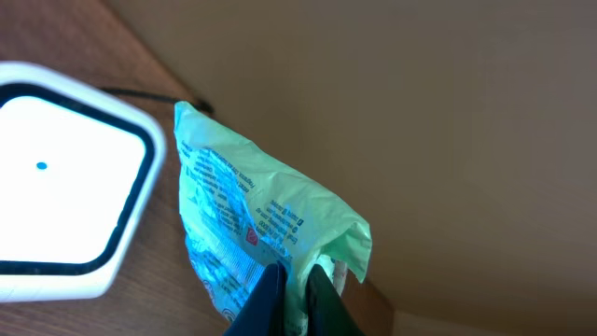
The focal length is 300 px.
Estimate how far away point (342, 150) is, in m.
0.291
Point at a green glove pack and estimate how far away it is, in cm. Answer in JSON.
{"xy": [262, 215], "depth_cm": 10.0}
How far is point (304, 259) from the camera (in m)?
0.086
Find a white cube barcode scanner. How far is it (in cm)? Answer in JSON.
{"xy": [84, 144], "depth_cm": 14.6}
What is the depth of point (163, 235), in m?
0.266
